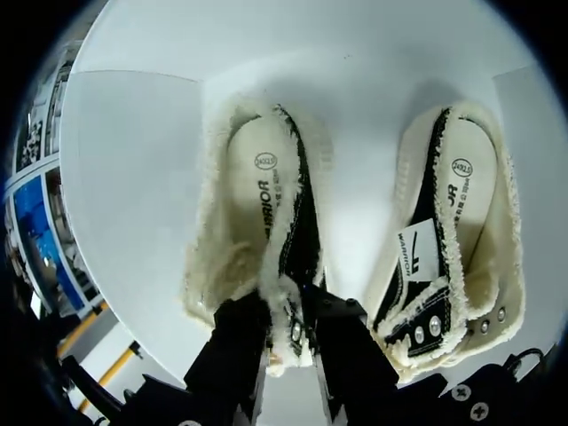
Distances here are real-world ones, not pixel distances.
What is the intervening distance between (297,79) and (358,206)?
0.366ft

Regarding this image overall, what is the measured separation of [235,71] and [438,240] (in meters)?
0.200

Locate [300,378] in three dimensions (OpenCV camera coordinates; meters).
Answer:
(0.016, 0.225, 0.193)

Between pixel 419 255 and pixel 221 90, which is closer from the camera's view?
pixel 419 255

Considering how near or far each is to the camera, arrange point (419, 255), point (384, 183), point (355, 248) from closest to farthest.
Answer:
point (419, 255), point (384, 183), point (355, 248)

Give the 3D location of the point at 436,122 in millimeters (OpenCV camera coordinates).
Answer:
(91, -59, 77)

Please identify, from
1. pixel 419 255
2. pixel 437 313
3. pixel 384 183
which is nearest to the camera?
pixel 437 313

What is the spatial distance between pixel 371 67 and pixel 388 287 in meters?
0.178

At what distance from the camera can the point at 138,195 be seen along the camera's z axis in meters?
0.109

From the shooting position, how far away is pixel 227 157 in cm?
11.6

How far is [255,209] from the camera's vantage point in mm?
124

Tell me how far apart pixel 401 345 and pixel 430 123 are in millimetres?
158

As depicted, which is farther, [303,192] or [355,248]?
[355,248]

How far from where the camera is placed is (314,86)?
0.379ft

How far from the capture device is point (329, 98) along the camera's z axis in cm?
11.6

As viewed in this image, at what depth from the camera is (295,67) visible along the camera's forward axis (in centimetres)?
11.2

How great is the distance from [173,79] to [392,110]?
18.0 centimetres

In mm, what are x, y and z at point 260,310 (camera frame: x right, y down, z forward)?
(-14, 45, 83)

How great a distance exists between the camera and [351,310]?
0.079 meters

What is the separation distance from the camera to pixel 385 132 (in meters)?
0.113

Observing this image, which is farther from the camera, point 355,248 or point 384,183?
point 355,248

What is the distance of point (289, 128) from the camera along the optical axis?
105mm

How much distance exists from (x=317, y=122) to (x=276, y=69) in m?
0.059
